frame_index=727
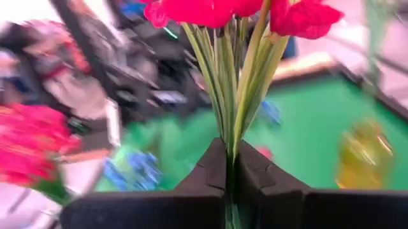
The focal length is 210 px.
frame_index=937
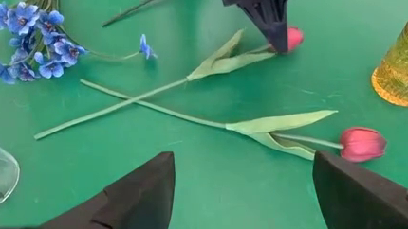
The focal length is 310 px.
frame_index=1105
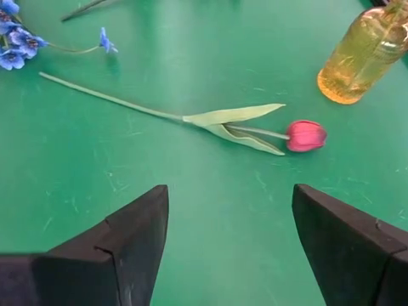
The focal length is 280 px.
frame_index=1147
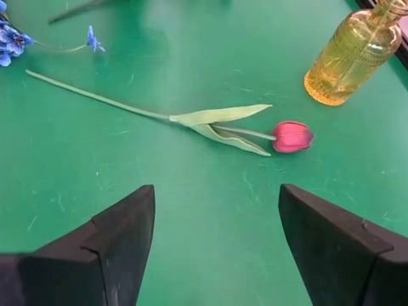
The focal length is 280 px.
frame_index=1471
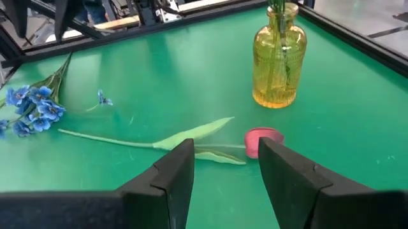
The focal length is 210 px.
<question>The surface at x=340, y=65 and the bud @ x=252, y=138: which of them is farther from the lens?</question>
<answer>the surface at x=340, y=65</answer>
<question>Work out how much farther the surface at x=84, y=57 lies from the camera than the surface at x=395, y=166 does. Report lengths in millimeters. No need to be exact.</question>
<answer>298 millimeters</answer>
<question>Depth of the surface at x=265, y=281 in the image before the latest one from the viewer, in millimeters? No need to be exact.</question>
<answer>253 millimeters</answer>
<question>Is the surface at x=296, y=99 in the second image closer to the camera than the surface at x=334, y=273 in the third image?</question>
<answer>no</answer>
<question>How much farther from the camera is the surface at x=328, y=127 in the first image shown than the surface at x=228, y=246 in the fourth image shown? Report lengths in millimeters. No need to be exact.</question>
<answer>205 millimeters</answer>
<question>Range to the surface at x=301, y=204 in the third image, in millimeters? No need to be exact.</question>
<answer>99 millimeters</answer>
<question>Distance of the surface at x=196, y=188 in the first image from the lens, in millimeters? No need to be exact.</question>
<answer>56 millimeters</answer>
